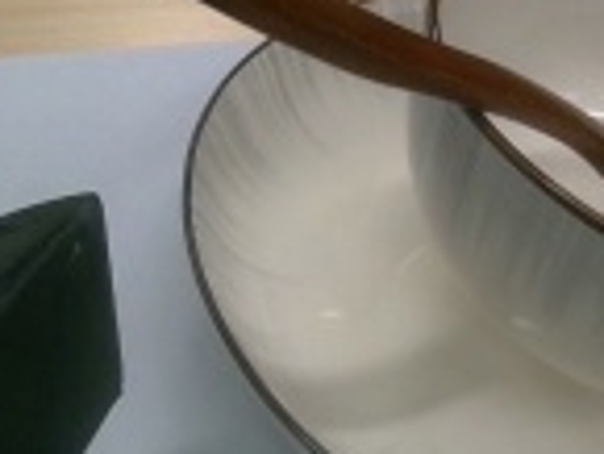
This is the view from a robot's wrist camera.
> what is distance of pixel (568, 227) to the camera
5.3 inches
> How far back from the lens is pixel (297, 360)?
7.2 inches
> Measured from the camera, is pixel (193, 106) farther than pixel (485, 326)? Reply YES or NO.
YES
> the depth at pixel (302, 368)?
7.2 inches
> the depth at pixel (335, 106)?
9.2 inches
> Along the viewing direction, how far away is pixel (410, 10)?
9.8 inches
> Could you tell me how far apart pixel (335, 106) and pixel (568, 227) really are?
4.4 inches
